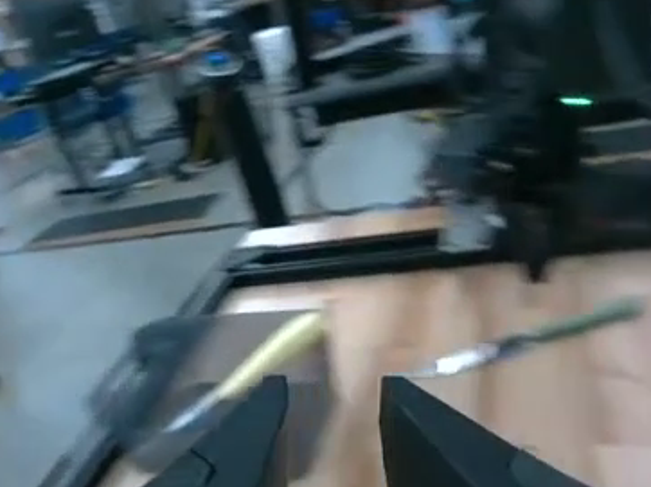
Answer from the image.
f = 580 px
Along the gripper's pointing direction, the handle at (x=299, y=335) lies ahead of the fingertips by 14.0 inches.
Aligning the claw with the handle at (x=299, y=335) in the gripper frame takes 0.1 inches right and 5.6 inches down.
